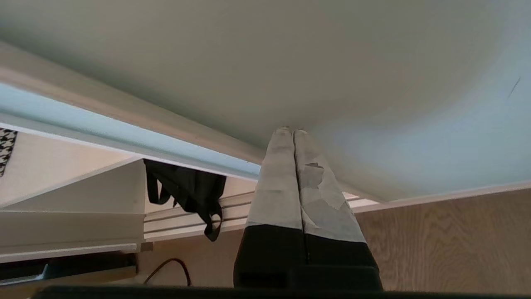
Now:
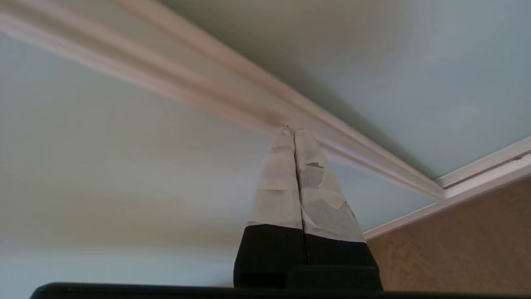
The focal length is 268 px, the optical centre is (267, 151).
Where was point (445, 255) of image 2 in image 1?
[491, 235]
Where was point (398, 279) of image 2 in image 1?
[433, 248]
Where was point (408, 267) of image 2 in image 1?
[446, 239]
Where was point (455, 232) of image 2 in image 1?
[509, 215]
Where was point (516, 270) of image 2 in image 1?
out of view
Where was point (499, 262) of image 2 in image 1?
out of view
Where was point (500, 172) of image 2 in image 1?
out of view
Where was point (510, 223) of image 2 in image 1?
out of view
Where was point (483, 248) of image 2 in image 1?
out of view
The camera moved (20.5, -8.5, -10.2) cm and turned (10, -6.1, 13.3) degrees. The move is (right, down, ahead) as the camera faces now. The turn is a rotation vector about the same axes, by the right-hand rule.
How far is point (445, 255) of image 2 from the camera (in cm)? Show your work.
In image 1: (491, 235)
Lens distortion: small
Without the rotation = (491, 235) rotated by (-10, 6.1, -13.3) degrees = (583, 233)
Parallax in x = 583 − 445 = 138 px
Pixels from centre = 583 − 267 = 316 px
Depth = (focal length × move right − pixels from centre × move ahead) ÷ parallax = (268 × 20.5 − 316 × (-10.2)) ÷ 138 = (5494 − (-3223.2)) ÷ 138 = 8717.2 ÷ 138 = 63.2 cm
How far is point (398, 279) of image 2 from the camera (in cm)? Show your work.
In image 1: (433, 248)
Lens distortion: small
Without the rotation = (433, 248) rotated by (-10, 6.1, -13.3) degrees = (517, 263)
Parallax in x = 517 − 398 = 119 px
Pixels from centre = 517 − 267 = 250 px
Depth = (focal length × move right − pixels from centre × move ahead) ÷ parallax = (268 × 20.5 − 250 × (-10.2)) ÷ 119 = (5494 − (-2550)) ÷ 119 = 8044 ÷ 119 = 67.6 cm
